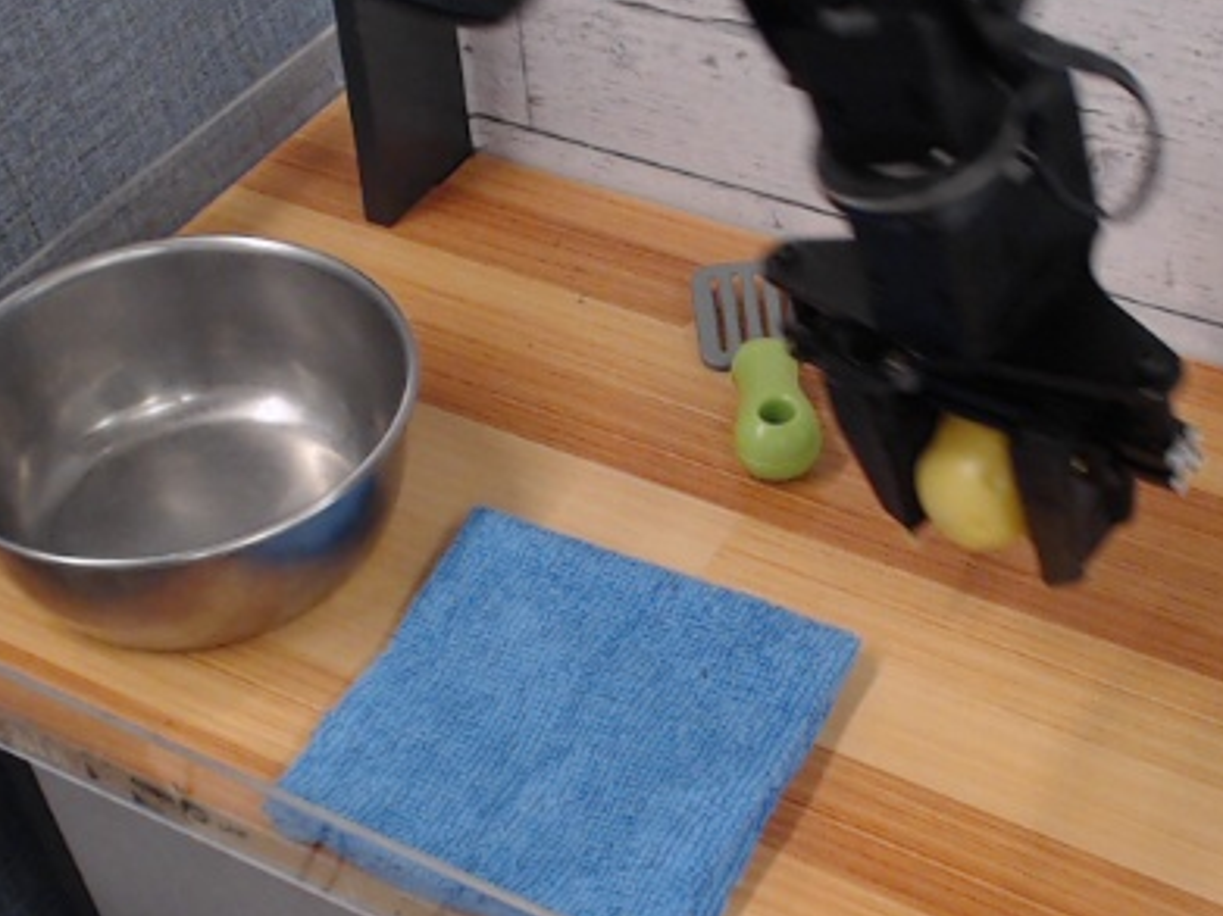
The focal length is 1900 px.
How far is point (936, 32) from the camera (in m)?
0.330
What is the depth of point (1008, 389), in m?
0.397
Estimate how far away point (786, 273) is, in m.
0.414
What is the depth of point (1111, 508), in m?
0.422
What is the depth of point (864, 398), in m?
0.414
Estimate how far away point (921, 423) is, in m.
0.434
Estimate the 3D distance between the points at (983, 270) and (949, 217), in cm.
1.9
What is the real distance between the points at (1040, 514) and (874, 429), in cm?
4.3
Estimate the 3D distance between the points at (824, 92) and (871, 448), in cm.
10.4
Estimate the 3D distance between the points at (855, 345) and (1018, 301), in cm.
4.4
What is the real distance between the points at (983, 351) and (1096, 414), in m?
0.026
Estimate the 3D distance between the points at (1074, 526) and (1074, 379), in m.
0.040
